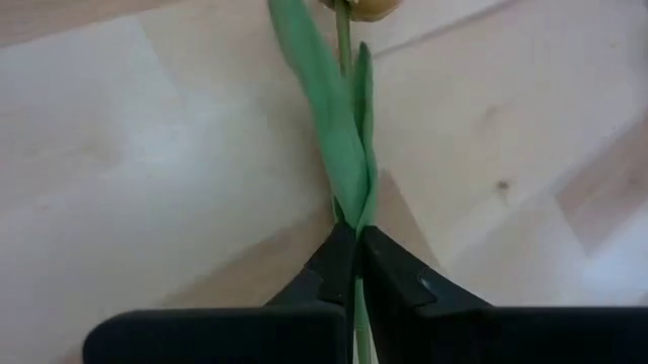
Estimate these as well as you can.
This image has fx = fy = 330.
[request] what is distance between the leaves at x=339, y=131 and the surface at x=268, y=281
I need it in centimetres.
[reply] 5.5 centimetres.
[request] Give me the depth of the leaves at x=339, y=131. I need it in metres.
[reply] 0.108 metres.
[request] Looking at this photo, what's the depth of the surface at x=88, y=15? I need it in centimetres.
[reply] 10.2 centimetres.
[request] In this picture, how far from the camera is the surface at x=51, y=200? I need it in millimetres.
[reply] 92 millimetres.
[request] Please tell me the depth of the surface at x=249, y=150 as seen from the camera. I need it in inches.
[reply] 4.4 inches.
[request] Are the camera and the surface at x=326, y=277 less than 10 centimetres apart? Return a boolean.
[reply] True
